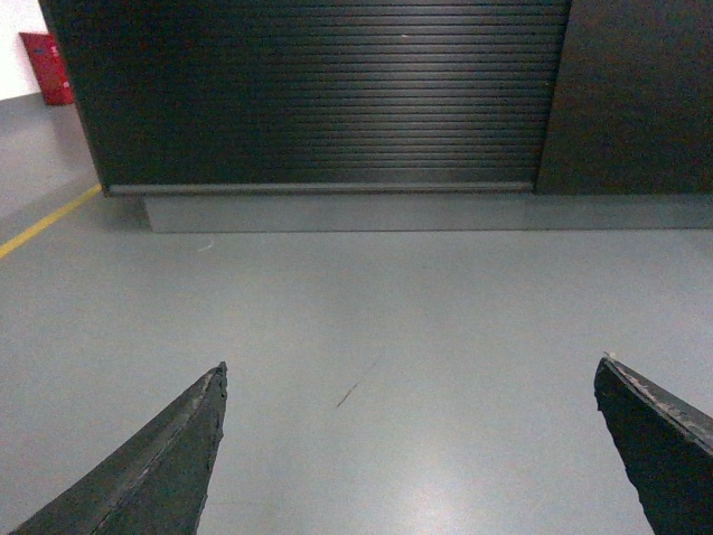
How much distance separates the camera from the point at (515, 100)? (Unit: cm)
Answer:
around 119.0 cm
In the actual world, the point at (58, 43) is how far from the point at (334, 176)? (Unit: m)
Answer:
around 0.758 m
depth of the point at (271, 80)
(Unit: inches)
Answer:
around 46.7 in
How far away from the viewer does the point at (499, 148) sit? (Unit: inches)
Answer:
around 49.3 in
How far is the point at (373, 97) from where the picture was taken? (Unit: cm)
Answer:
around 119.7 cm
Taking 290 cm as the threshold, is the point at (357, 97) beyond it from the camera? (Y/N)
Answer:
N
